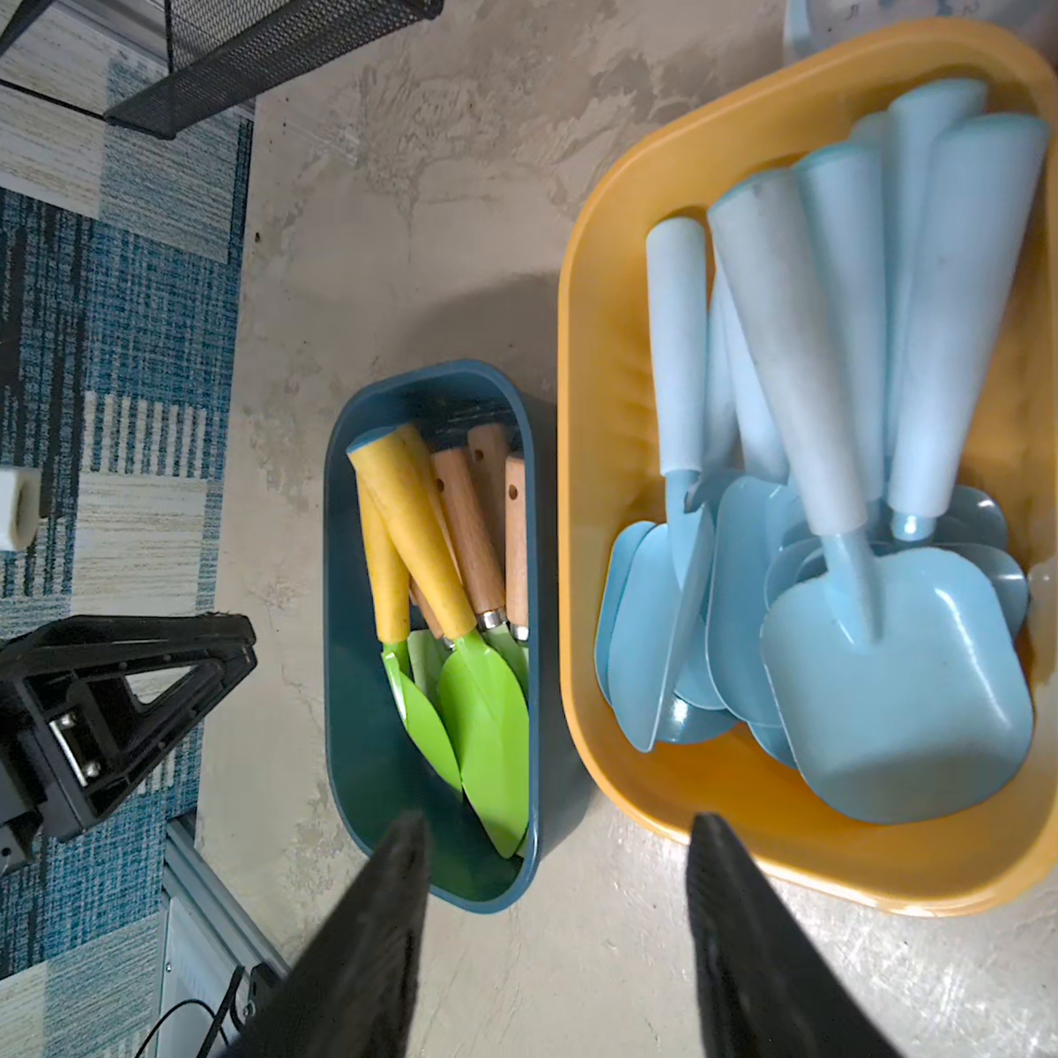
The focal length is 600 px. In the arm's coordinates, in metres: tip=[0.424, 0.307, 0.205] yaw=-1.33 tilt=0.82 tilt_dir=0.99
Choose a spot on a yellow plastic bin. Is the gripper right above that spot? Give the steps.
Yellow plastic bin: at (957, 865)
Spot straight below the gripper: (790, 720)
Gap right in the image ≈ 0.045 m
Gap up in the image ≈ -0.034 m
Image right, in the arm's axes = (cos(yaw), sin(yaw)) = (cos(-1.33), sin(-1.33)) = (0.238, -0.971)
Image up, in the arm's axes = (-sin(yaw), cos(yaw)) = (0.971, 0.238)
Move = gap right × image right + gap up × image up = 0.045 × (0.238, -0.971) + (-0.034) × (0.971, 0.238) = (-0.022, -0.052) m
Goal = tip + move = (0.424, 0.307) + (-0.022, -0.052) = (0.402, 0.255) m
Length of the move = √((-0.022)² + (-0.052)²) = 0.056 m
Lined up (within 0.02 m)? 0.056 ≥ 0.02, so no
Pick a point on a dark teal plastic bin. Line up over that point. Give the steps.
Dark teal plastic bin: at (458, 394)
Spot straight below the gripper: (790, 720)
Gap right in the image ≈ -0.168 m
Gap up in the image ≈ 0.137 m
Image right, in the arm's axes = (cos(yaw), sin(yaw)) = (cos(-1.33), sin(-1.33)) = (0.238, -0.971)
Image up, in the arm's axes = (-sin(yaw), cos(yaw)) = (0.971, 0.238)
Move = gap right × image right + gap up × image up = -0.168 × (0.238, -0.971) + 0.137 × (0.971, 0.238) = (0.093, 0.196) m
Goal = tip + move = (0.424, 0.307) + (0.093, 0.196) = (0.517, 0.503) m
Length of the move = √(0.093² + 0.196²) = 0.217 m
Already lined up (within 0.02 m)? 0.217 ≥ 0.02, so no
